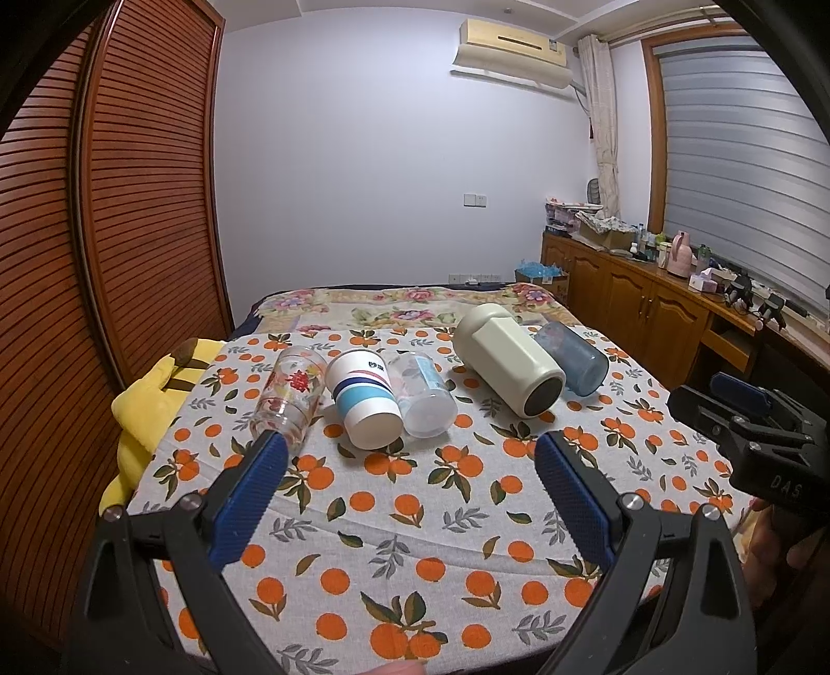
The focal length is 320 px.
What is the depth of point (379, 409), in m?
0.271
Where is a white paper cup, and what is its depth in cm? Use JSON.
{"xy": [358, 383], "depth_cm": 29.3}
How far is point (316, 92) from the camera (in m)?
1.565
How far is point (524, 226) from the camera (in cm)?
224.1
